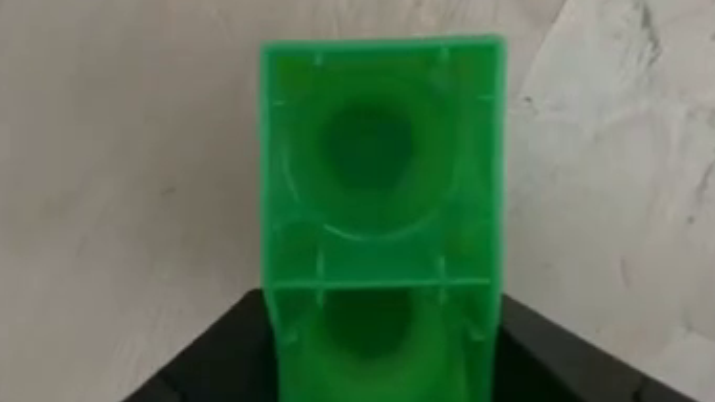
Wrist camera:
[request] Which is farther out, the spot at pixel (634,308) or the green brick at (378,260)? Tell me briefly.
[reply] Looks like the spot at pixel (634,308).
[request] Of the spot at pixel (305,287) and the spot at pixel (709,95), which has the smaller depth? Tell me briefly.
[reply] The spot at pixel (305,287) is closest.
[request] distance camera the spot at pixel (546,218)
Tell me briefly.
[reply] The camera is 12.6 centimetres from the spot at pixel (546,218).
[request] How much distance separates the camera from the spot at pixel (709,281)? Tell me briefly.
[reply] 12.8 centimetres, roughly.
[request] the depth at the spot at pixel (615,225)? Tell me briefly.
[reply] The camera is 12.7 centimetres from the spot at pixel (615,225).
